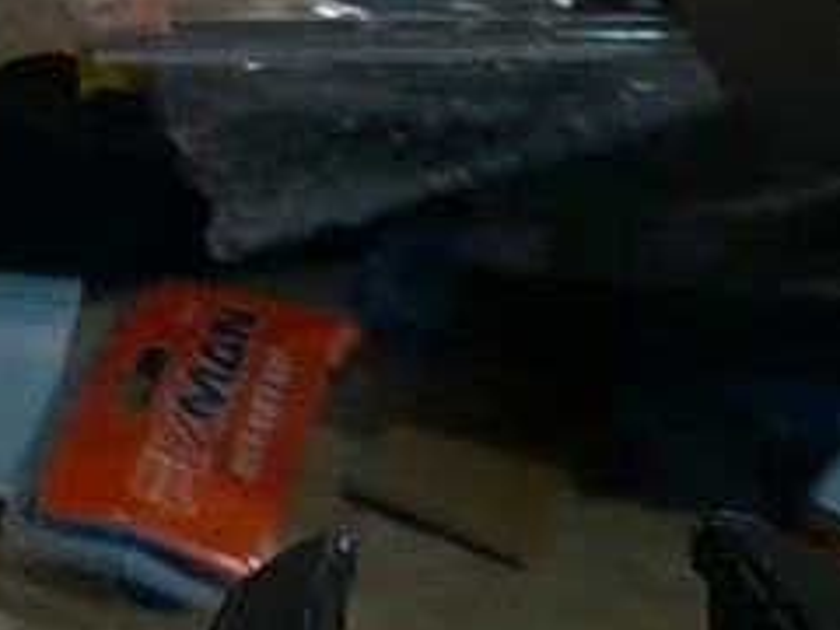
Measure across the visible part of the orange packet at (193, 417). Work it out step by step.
True span ≈ 4.5 cm
Endpoints: (83, 378), (304, 456)
Span in pixels = √((304 - 83)² + (456 - 378)²) = 234 px
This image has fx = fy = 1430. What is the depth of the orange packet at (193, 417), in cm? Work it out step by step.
Depth = focal length · true span / span in pixels = 1430 · 4.5 / 234 = 27.5 cm
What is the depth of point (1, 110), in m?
0.321
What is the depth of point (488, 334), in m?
0.312
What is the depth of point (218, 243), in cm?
30.7
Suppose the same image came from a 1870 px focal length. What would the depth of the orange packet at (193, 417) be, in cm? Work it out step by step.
Depth = focal length · true span / span in pixels = 1870 · 4.5 / 234 = 36.0 cm
